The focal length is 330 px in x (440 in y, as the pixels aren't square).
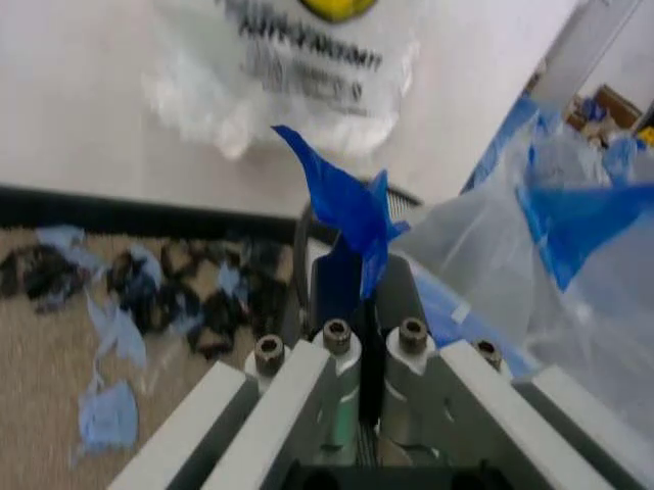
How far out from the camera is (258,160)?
1.697 ft

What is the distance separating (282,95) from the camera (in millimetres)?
394

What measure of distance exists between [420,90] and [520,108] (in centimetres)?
50.5

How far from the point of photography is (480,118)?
65.4 cm

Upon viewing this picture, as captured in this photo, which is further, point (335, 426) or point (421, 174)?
point (421, 174)

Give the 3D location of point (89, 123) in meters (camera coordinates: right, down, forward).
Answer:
(-0.281, -0.114, 0.395)

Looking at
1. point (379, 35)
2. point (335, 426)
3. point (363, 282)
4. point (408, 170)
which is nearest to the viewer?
point (335, 426)

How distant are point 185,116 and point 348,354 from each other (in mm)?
323

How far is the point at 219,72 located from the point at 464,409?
34.9 centimetres

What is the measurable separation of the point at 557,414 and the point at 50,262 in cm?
52.5

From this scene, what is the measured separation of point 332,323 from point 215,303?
43.3 cm

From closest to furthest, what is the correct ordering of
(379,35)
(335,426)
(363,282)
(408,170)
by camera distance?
(335,426) → (363,282) → (379,35) → (408,170)

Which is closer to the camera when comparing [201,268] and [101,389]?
[101,389]

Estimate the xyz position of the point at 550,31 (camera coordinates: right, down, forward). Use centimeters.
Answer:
(41.2, -29.6, 59.2)

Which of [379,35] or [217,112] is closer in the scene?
[217,112]

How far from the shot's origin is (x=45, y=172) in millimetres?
408

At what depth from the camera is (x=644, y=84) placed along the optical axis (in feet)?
11.133

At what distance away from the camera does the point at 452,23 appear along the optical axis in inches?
19.98

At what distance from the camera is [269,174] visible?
53.8 centimetres

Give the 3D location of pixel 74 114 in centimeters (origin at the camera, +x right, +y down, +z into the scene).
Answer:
(-29.2, -11.8, 38.5)

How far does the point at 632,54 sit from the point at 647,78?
37.9 centimetres

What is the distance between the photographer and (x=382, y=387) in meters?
0.093

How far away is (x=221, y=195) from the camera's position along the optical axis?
1.733 ft
